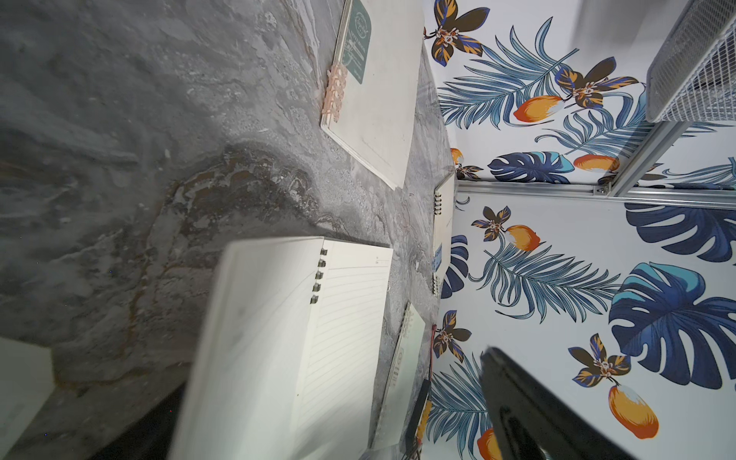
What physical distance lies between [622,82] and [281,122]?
59.0cm

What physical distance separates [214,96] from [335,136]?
108mm

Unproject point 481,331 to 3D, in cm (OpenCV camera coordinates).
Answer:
(34.3, 30.7, 74.1)

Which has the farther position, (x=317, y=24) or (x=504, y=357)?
(x=317, y=24)

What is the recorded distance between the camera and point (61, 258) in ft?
0.32

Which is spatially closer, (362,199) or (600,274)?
(362,199)

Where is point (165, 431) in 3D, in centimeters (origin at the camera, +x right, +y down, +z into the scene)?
(-4.7, 4.8, 6.2)

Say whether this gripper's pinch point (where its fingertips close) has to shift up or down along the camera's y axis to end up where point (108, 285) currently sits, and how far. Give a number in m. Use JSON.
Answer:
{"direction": "up", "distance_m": 0.023}

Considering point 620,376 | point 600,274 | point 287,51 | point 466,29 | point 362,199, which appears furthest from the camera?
point 600,274

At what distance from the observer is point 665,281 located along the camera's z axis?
60.8 centimetres

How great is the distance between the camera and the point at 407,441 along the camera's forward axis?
55.2cm

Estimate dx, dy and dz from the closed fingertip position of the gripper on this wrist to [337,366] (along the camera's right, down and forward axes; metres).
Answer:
(-0.027, 0.098, 0.178)

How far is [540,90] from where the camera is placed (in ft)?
1.65

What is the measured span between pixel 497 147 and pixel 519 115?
0.13 meters

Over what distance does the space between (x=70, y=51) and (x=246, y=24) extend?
0.09 meters

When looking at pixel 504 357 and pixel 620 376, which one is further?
pixel 620 376

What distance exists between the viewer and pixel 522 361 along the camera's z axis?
676 mm

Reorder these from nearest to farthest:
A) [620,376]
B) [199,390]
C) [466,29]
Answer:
1. [199,390]
2. [466,29]
3. [620,376]

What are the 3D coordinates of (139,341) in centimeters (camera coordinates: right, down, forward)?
(-10.7, 5.6, 12.3)

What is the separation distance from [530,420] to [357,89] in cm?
25.7

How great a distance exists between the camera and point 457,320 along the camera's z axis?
0.78m

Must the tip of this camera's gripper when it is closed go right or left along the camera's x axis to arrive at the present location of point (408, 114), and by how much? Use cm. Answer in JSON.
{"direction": "right", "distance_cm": 6.8}

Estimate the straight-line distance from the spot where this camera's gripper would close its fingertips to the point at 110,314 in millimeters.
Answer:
113

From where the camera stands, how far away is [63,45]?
94mm

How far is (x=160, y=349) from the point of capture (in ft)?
0.43

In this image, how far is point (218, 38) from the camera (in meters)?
0.14

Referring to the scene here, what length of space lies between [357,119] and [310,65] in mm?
70
